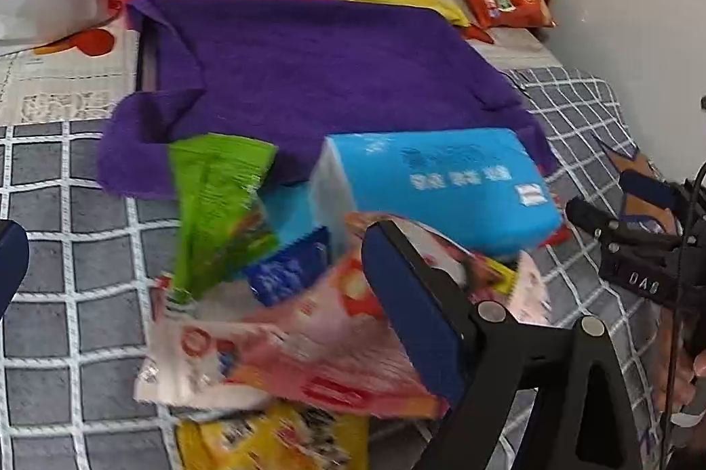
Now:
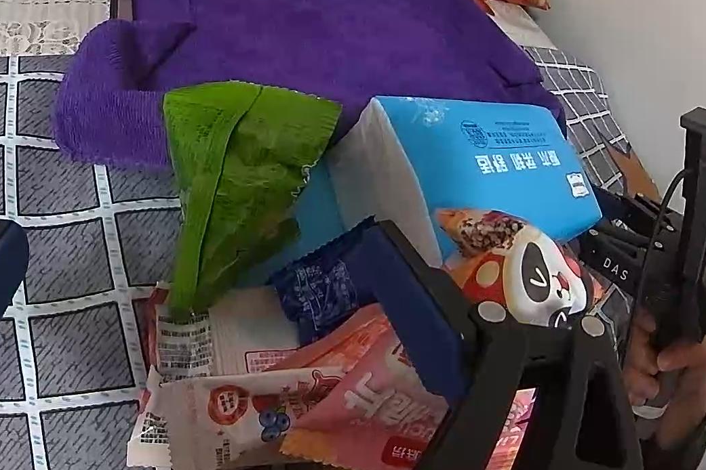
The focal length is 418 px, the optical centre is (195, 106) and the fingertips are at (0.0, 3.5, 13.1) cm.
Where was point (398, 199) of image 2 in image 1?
[338, 213]
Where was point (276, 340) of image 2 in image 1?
[246, 313]
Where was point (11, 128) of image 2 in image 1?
[66, 173]
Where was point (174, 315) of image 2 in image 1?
[176, 297]
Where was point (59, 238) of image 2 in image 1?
[99, 248]
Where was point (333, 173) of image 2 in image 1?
[309, 194]
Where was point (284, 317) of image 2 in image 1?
[254, 298]
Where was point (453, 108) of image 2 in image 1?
[397, 138]
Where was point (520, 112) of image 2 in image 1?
[471, 136]
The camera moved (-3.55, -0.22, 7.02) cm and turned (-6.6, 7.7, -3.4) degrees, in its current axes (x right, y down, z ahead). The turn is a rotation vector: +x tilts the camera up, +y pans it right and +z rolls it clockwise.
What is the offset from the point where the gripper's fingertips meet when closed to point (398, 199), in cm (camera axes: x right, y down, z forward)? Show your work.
Match in image 1: (338, 213)
Lens distortion: too large to triangulate
Estimated depth: about 15.2 cm
Right of the camera: about 8.2 cm
Down from the camera: about 3.8 cm
From the fingertips = (right, down, depth) - fingertips = (8.2, 3.8, 15.2) - (0.0, 3.5, 13.1) = (8.2, 0.3, 2.1) cm
Would the fingertips close on that exact spot? no
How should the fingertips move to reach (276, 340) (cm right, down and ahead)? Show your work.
Match in image 1: (246, 313)
Lens distortion: significant, but it mostly cancels in the depth
Without the rotation = (246, 313) rotated by (6.6, -7.7, 3.4) degrees = (178, 256)
Disparity in x = 178 - 276 = -98 px
Pixels from centre = 178 - 195 = -17 px
Depth = (focal length * move right - pixels from centre * move ahead) / disparity = (418 * (-3.55) - (-17) * 7.02) / (-98) = (-1483.9 - (-119.34)) / (-98) = -1364.56 / (-98) = 13.9 cm
Right of the camera: about 3.1 cm
Down from the camera: about 8.9 cm
From the fingertips = (right, down, depth) - fingertips = (3.1, 8.9, 13.9) - (0.0, 3.5, 13.1) = (3.1, 5.4, 0.8) cm
Would the fingertips close on that exact spot? no
